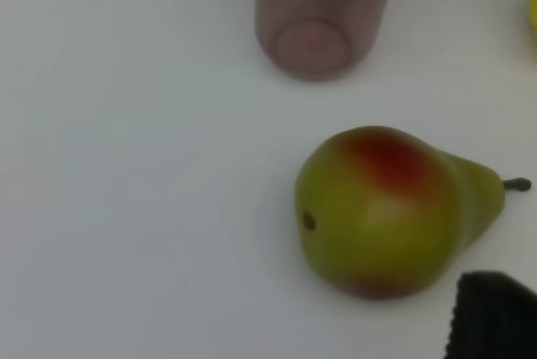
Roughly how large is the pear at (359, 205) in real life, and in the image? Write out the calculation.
Actual size ≈ 6.2 cm
Edge pixels: (296, 179), (462, 248)
Apparent size = sqrt((462 - 296)^2 + (248 - 179)^2) = 180 px
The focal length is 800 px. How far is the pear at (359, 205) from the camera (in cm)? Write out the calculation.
Distance from the camera = focal length * actual size / apparent size = 800 * 6.2 / 180 = 27.6 cm
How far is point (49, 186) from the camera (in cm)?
34.6
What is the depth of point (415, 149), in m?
0.29
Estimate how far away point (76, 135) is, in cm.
35.9
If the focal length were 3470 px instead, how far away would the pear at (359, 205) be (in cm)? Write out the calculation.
Distance from the camera = focal length * actual size / apparent size = 3470 * 6.2 / 180 = 119.5 cm
